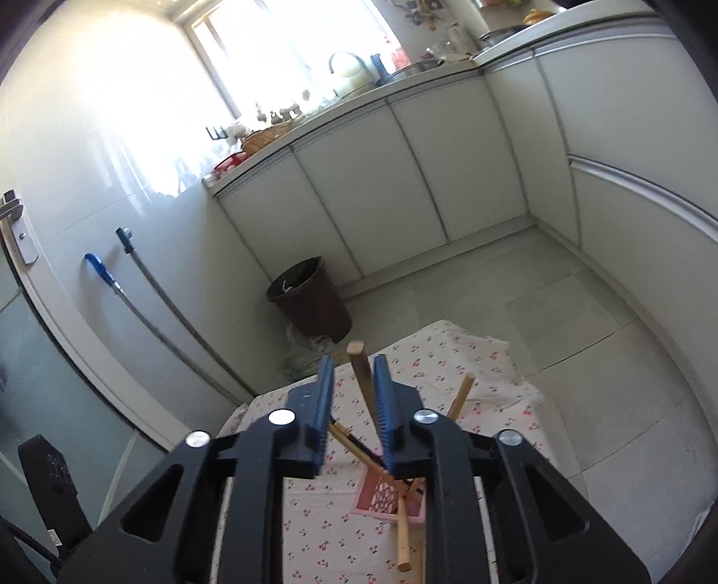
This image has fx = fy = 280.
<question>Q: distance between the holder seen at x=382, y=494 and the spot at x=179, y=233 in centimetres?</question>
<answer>95cm</answer>
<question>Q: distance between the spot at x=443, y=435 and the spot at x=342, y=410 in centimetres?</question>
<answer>43cm</answer>
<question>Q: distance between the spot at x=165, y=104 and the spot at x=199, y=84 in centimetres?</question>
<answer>48cm</answer>
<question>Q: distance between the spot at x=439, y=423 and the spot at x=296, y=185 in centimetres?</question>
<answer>109cm</answer>
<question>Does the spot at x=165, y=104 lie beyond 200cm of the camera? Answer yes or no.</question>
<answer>no</answer>
